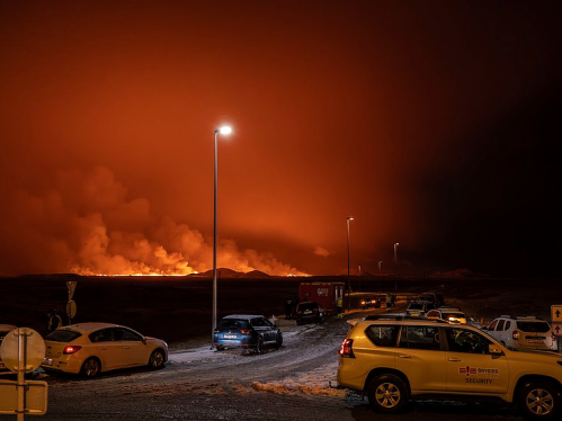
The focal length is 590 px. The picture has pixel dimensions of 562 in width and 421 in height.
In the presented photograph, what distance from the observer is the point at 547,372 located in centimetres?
1088

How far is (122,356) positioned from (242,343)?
7076mm

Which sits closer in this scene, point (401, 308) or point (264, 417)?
point (264, 417)

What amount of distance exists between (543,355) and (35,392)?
9112 mm

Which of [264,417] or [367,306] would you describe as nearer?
[264,417]

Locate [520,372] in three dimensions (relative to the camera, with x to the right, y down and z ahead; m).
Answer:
(4.32, 2.92, 10.88)

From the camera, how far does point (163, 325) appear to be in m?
41.0

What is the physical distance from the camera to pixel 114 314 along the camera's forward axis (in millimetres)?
51065

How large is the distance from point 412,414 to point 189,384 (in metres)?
5.79

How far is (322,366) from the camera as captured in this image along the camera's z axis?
18.0 meters

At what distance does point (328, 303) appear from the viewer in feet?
162

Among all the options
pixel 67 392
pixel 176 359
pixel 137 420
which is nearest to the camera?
pixel 137 420

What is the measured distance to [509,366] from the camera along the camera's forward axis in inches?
429

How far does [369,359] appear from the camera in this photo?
1118 centimetres

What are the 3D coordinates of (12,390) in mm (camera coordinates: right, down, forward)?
(-2536, 1701, 5535)

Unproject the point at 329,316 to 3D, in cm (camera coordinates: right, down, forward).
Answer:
(375, 829, 4636)

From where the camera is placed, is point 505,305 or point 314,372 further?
point 505,305

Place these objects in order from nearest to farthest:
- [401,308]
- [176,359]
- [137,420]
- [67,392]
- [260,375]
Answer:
[137,420], [67,392], [260,375], [176,359], [401,308]

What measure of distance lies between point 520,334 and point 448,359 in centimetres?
1234

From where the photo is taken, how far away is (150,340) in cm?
1797

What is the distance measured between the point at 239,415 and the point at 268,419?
1.94 feet

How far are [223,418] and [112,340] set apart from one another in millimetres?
7473

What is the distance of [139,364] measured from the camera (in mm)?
17385
